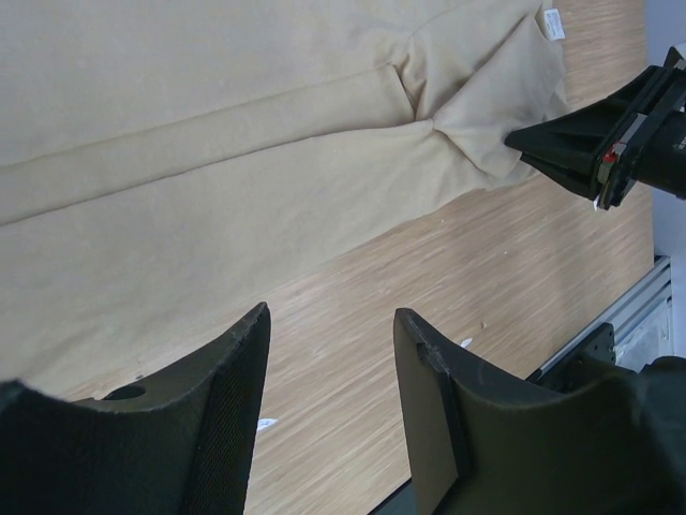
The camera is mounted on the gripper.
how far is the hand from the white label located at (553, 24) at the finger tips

44.0 centimeters

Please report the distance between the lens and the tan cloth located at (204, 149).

26.1 centimeters

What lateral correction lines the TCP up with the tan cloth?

left: 8.3 centimeters

